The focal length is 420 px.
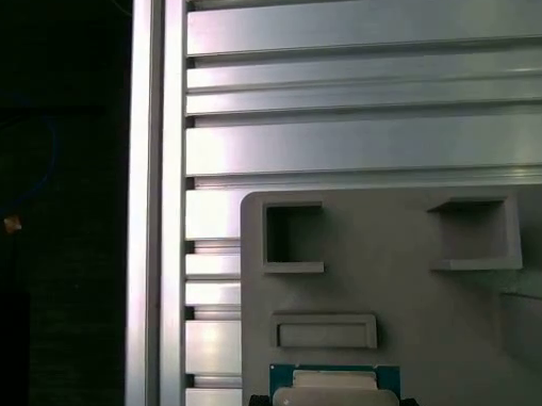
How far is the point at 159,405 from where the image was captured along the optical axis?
0.249 meters

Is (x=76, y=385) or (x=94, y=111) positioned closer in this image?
(x=76, y=385)

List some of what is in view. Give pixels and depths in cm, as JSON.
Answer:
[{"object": "fixture", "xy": [407, 293], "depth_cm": 23.5}]

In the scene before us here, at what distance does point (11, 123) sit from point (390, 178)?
1.210 meters

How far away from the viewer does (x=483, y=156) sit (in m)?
0.248

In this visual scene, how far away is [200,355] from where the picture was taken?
247 mm

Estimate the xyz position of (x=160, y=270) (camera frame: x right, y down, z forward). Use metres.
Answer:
(-0.069, 0.042, 0.259)

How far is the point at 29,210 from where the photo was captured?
3.744 feet

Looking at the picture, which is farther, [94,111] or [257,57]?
[94,111]

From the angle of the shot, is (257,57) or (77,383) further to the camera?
(77,383)

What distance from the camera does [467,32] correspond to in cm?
25.8

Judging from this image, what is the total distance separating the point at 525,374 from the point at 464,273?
6.2 centimetres

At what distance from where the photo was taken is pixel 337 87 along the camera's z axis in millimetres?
262

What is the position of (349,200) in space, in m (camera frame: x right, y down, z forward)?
(0.046, -0.001, 0.245)

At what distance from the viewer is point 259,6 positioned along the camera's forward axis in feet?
0.909

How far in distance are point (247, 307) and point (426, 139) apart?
0.146m

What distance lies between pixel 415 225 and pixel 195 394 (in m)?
0.162

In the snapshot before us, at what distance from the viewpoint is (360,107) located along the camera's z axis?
25.9 cm
